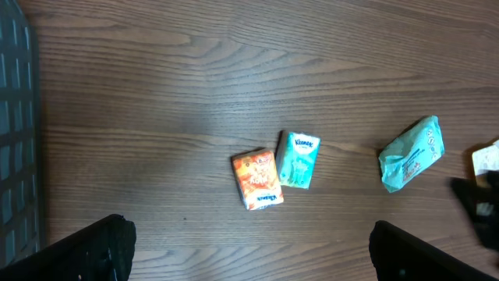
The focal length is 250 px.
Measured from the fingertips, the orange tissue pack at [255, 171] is twenty-three centimetres away.
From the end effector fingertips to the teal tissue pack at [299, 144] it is twenty-five centimetres.
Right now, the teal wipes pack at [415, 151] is thirty-eight centimetres from the gripper tips.
